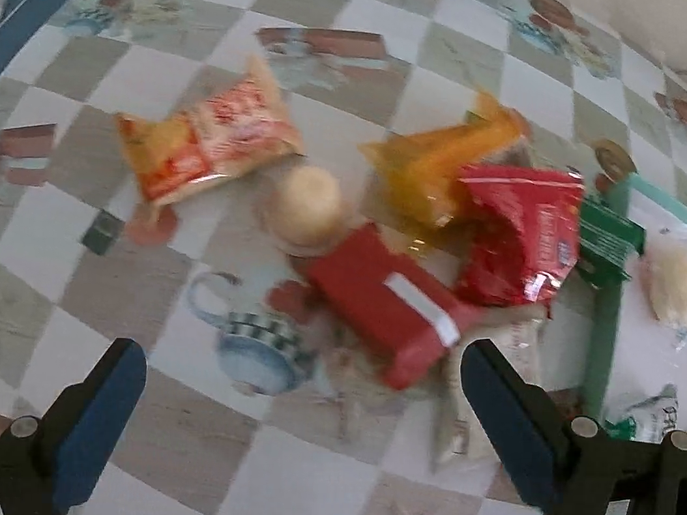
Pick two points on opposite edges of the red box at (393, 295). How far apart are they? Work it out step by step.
True size: about 7.4 cm
Edge pixels: (347, 235), (440, 358)
Size in pixels = sqrt((440 - 347)^2 + (358 - 235)^2) = 154 px
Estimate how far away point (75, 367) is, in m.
0.186
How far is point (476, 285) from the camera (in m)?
0.191
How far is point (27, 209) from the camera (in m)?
0.215
